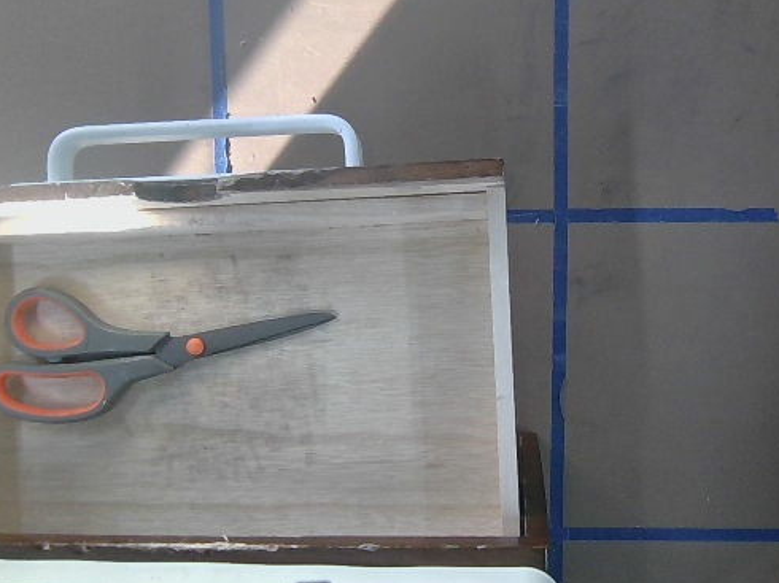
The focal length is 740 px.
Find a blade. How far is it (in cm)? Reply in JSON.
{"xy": [224, 339], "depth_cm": 42.1}
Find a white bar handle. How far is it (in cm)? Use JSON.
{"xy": [72, 140], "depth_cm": 38.7}
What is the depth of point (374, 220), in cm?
39.5
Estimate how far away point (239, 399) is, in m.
0.42
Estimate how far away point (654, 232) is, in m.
0.53
